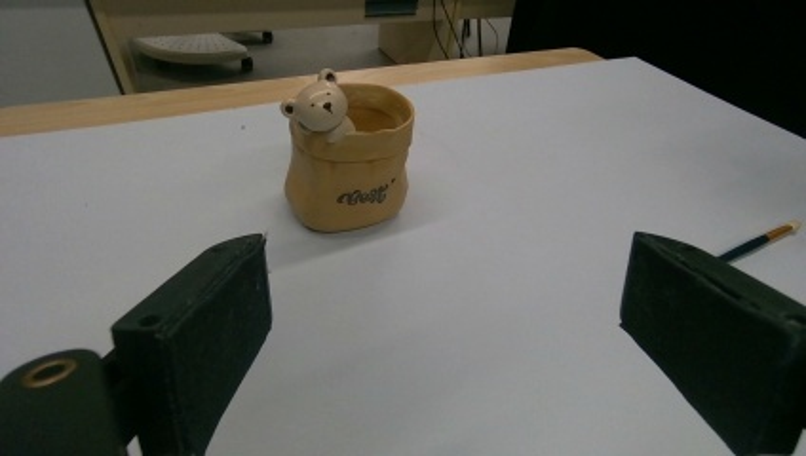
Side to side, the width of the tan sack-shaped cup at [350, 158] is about 0.072 m.
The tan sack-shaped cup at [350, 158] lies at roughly 0.242 m from the camera.
